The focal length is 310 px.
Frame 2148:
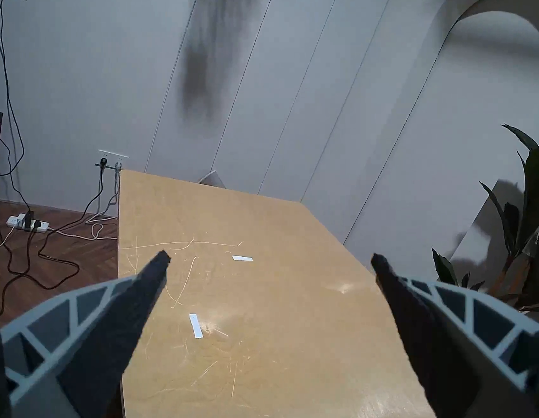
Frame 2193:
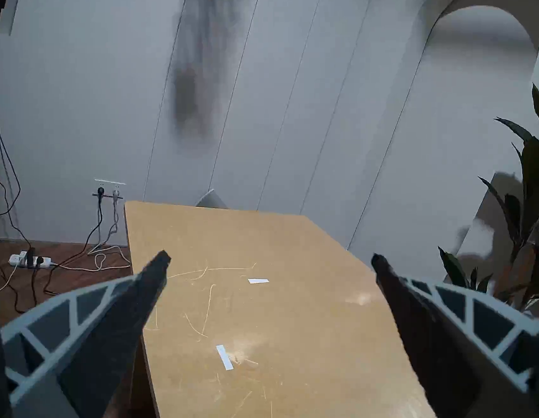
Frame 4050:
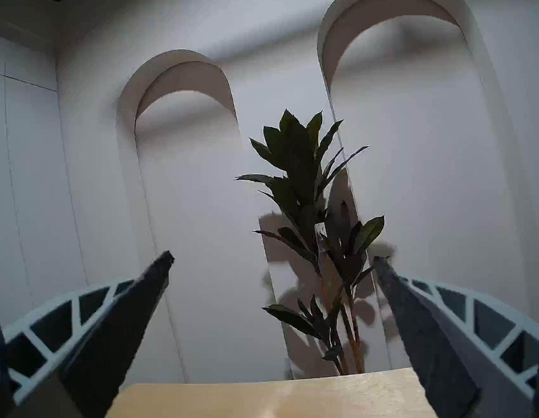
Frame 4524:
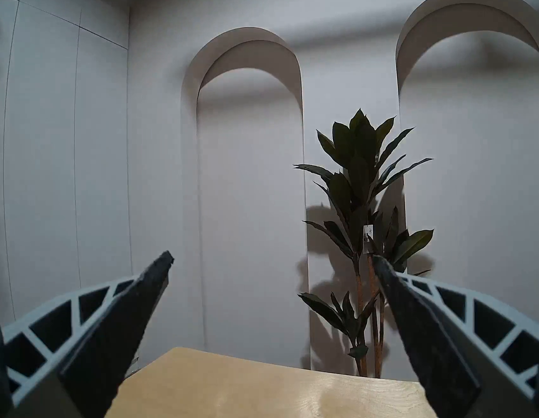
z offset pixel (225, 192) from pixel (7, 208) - 0.70 metres
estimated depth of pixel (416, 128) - 1.58 metres
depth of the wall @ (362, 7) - 1.46 metres
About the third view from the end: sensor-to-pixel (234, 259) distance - 0.69 metres
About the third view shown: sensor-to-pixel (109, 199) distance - 1.85 metres
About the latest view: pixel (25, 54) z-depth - 1.33 metres
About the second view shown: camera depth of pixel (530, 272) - 1.08 metres
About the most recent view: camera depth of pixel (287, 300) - 1.87 metres
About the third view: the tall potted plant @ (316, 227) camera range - 1.37 metres
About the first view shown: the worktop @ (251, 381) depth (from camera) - 0.39 metres
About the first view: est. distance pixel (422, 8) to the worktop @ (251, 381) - 2.20 metres
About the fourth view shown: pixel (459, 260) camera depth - 1.53 metres
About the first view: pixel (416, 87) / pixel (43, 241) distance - 2.32 metres
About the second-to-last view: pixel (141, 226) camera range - 1.90 metres
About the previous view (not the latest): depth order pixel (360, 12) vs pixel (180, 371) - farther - pixel (180, 371)
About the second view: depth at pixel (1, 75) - 1.27 metres
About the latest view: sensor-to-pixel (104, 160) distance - 1.85 metres
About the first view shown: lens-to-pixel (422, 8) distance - 1.69 metres
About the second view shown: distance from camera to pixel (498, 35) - 1.42 metres
